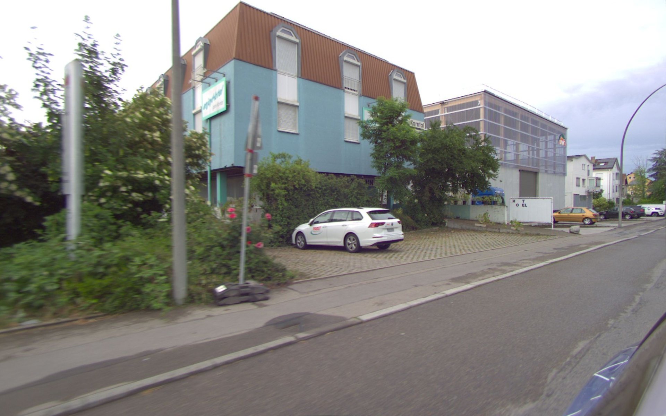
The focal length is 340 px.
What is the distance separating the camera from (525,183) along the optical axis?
39.9m

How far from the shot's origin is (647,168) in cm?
7714

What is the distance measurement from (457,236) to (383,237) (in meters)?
7.12

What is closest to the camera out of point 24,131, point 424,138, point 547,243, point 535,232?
point 24,131

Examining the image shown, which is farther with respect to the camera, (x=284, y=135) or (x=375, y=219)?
(x=284, y=135)

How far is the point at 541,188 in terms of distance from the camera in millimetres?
42518

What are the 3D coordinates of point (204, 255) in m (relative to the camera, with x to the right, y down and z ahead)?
(-2.05, 0.81, 5.70)

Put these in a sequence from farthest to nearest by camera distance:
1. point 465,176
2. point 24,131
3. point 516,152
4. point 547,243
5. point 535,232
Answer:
point 516,152, point 465,176, point 535,232, point 547,243, point 24,131

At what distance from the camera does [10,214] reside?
8642 mm

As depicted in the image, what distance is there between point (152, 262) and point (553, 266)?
906cm

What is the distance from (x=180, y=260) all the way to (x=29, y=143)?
17.7ft

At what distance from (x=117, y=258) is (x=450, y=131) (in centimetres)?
1905

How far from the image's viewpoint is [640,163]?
76.9m

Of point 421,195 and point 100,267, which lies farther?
point 421,195

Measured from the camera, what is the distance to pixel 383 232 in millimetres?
10677

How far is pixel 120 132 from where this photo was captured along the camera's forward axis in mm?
8244

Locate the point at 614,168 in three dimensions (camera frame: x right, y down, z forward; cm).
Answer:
(6551, -780, 7883)

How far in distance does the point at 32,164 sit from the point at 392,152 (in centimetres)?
1380

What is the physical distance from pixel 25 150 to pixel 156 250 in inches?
193

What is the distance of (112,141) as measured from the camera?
334 inches

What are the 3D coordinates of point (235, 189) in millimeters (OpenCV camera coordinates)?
(-5957, -913, 21950)

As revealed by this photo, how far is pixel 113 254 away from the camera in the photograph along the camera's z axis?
16.4ft

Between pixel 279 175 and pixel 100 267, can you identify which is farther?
pixel 279 175
